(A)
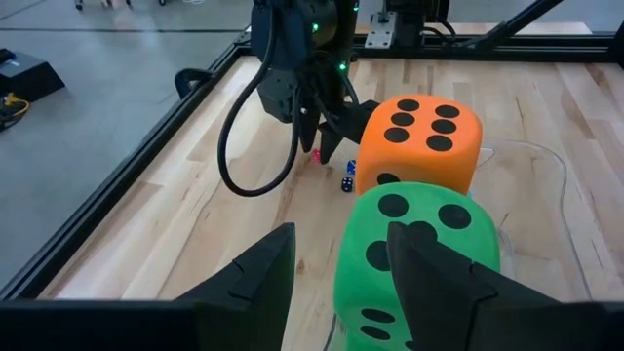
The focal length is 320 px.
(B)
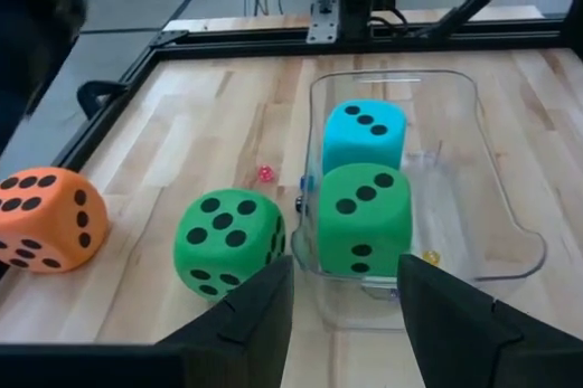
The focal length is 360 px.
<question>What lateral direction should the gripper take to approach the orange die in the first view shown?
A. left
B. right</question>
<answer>B</answer>
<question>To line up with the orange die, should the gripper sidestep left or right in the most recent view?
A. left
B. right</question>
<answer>A</answer>
